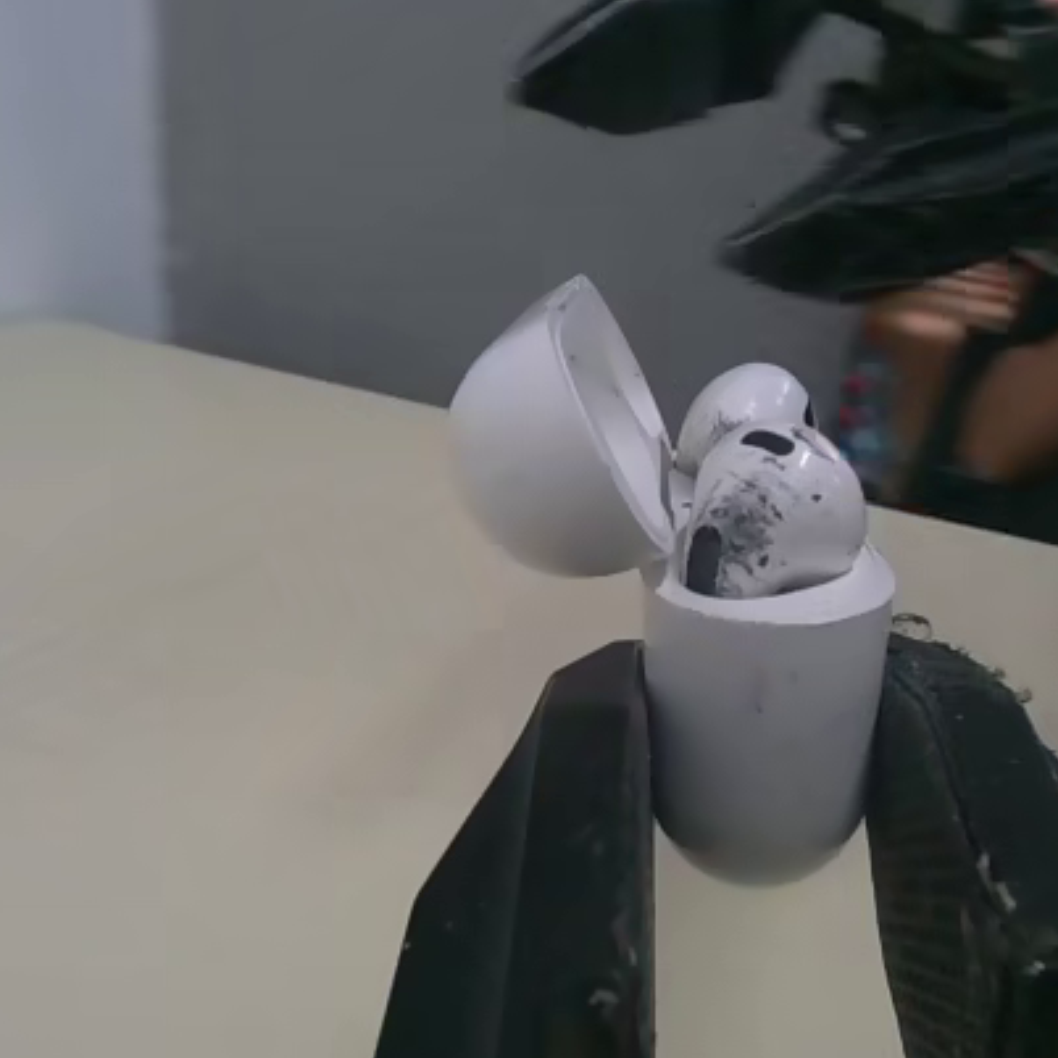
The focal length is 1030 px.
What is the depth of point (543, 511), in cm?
7.5
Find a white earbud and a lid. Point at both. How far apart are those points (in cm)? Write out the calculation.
White earbud: pixel (756, 390), depth ~ 9.0 cm
Lid: pixel (556, 430), depth ~ 7.3 cm
Gap across the image ~ 1.7 cm
Depth gap = 9.0 - 7.3 = 1.7 cm
Straight-line distance = sqrt(gap across the image**2 + depth gap**2) = sqrt(1.7**2 + 1.7**2) = 2.4 cm
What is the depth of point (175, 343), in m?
0.842
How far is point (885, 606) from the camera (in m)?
0.078
